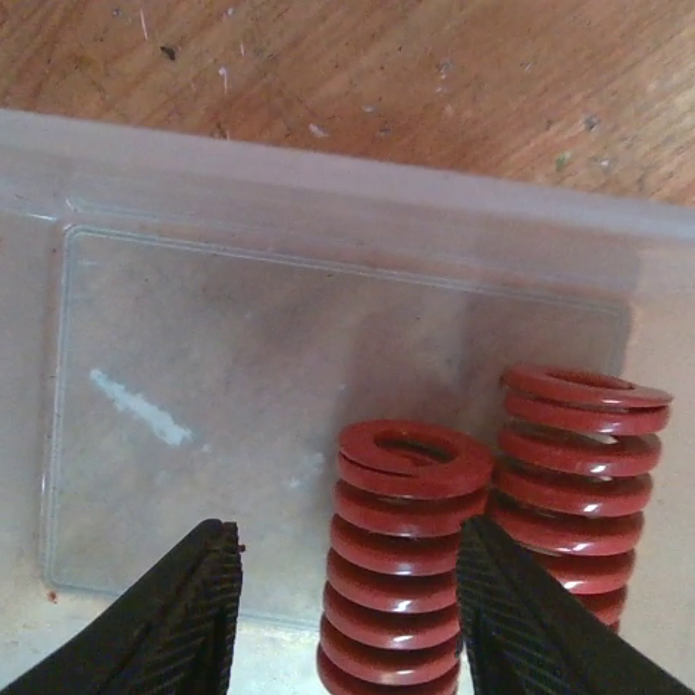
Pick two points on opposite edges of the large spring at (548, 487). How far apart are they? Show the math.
Real size ≈ 2.7 cm
Edge pixels: (494, 475), (642, 509)
Size in the image = √((642 - 494)² + (509 - 475)²) = 152 px
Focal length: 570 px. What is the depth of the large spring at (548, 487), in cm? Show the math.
Distance from the camera = focal length × real size / size in the image = 570 × 2.7 / 152 = 10.1 cm
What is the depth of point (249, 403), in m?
0.13
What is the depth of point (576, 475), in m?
0.10
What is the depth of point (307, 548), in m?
0.14
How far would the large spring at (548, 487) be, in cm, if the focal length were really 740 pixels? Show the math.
Distance from the camera = focal length × real size / size in the image = 740 × 2.7 / 152 = 13.1 cm
